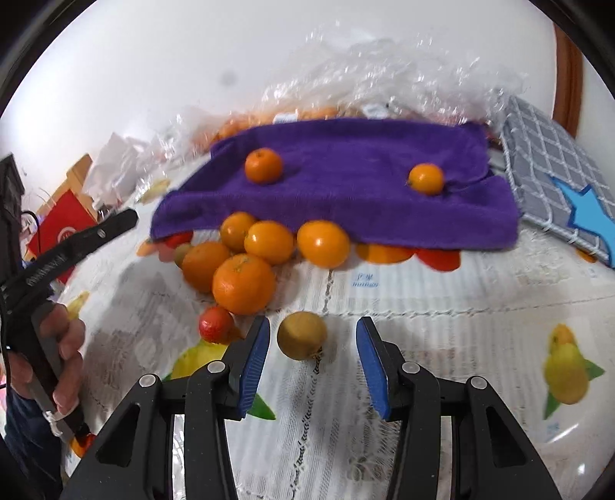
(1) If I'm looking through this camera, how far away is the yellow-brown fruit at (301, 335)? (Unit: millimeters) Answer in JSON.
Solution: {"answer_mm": 110}
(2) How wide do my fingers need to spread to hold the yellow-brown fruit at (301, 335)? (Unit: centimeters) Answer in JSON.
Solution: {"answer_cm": 2.4}
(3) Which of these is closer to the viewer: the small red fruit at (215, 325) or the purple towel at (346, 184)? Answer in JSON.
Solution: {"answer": "small red fruit"}
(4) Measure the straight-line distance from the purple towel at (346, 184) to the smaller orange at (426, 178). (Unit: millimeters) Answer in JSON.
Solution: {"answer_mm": 80}
